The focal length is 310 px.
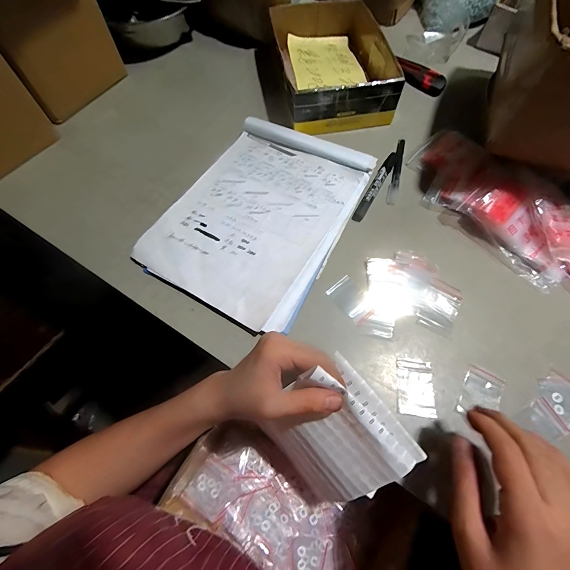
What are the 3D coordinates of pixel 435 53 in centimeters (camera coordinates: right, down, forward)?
(29.2, -44.8, 60.6)

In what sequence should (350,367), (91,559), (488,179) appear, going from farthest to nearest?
(488,179), (350,367), (91,559)

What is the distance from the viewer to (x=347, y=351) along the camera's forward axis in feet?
1.212

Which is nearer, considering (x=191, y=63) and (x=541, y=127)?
(x=541, y=127)

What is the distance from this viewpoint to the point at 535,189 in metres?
0.416

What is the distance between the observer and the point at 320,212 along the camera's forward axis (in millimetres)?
447

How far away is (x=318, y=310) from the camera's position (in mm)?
389

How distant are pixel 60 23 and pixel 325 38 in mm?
444

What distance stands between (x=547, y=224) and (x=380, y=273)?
0.215 m

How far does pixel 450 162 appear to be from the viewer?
0.465 meters

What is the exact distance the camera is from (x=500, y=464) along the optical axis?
231 mm

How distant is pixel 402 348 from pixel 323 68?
50.6 cm

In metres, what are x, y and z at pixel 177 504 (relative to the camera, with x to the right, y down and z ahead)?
(-0.132, 0.270, 0.384)

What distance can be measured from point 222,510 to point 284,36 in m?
0.777

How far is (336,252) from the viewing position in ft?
1.388

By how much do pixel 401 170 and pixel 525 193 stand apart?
0.165 m

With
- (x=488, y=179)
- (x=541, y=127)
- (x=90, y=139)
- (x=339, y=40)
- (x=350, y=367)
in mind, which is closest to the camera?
(x=350, y=367)

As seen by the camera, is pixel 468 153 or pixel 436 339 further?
pixel 468 153

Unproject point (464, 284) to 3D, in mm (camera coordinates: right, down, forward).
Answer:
(229, -1, 400)

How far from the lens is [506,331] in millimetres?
379

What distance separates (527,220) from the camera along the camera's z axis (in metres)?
0.410

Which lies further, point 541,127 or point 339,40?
point 339,40

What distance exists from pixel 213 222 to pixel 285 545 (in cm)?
41.2
